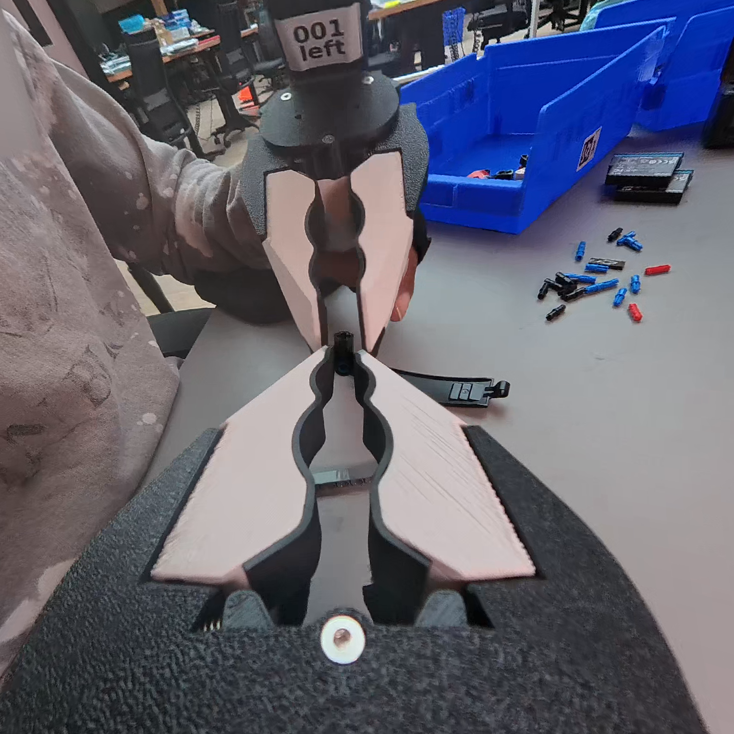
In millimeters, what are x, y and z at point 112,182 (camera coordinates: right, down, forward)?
(-226, -161, 341)

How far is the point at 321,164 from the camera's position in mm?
204

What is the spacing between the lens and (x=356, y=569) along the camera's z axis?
0.596 feet

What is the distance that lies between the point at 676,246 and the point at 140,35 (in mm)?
3801

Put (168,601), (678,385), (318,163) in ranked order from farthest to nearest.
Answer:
(678,385), (318,163), (168,601)

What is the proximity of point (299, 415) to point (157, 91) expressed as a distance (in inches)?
152.25

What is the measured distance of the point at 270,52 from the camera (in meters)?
4.49

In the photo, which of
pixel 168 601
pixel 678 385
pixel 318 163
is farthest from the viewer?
pixel 678 385

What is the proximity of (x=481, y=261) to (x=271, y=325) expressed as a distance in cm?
20.0

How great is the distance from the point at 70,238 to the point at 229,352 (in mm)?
137

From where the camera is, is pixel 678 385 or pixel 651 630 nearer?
pixel 651 630

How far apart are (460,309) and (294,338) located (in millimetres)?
139

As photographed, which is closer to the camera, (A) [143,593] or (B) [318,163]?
(A) [143,593]

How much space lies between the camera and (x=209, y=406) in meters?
0.29

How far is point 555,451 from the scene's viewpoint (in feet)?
0.69

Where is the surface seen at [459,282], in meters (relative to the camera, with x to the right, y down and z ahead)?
(0.079, -0.071, 0.345)

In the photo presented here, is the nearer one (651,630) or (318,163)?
(651,630)

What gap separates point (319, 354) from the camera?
0.13 metres

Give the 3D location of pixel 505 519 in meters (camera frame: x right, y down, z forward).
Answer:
(0.026, 0.029, 0.072)

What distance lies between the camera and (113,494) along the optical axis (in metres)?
0.22

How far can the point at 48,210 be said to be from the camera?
0.26 m

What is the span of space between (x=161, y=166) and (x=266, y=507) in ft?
1.36

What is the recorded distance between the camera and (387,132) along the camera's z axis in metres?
0.20
